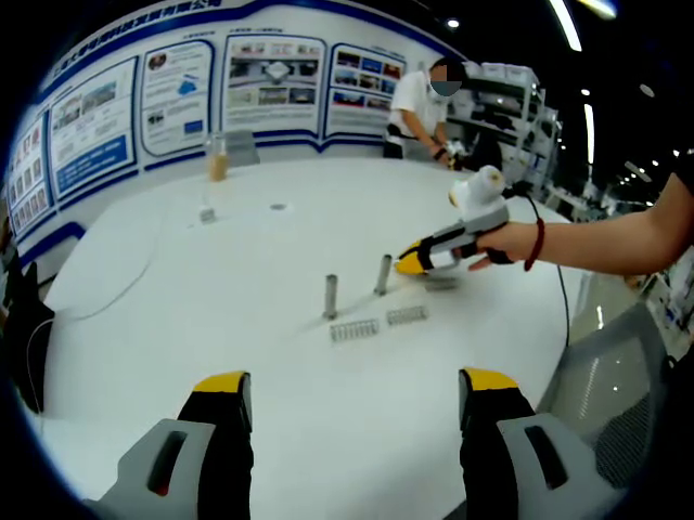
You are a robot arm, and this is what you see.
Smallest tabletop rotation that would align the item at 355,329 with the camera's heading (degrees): 72
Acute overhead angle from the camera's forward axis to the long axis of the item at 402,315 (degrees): 71
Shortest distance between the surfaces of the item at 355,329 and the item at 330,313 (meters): 0.010
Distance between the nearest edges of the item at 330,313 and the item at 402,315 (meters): 0.062
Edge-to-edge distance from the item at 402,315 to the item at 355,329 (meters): 0.014
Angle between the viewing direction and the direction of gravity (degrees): 55
